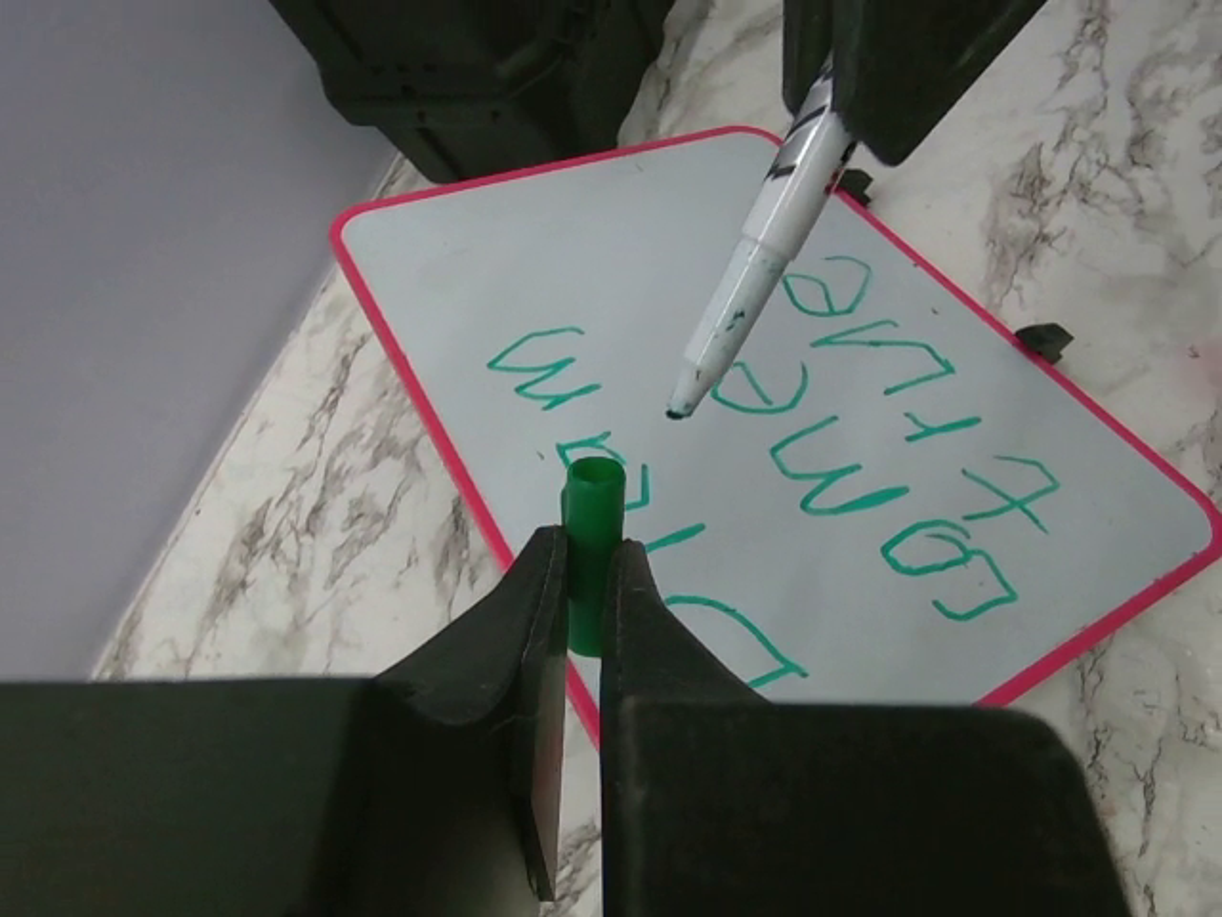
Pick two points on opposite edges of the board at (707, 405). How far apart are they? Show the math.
Physical span ≈ 35.4 cm
Edges: (446, 187), (1036, 681)
Span in the image = √((1036 - 446)² + (681 - 187)²) = 770 px
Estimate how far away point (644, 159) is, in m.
0.431
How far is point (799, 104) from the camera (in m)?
0.113
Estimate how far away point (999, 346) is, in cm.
36.5
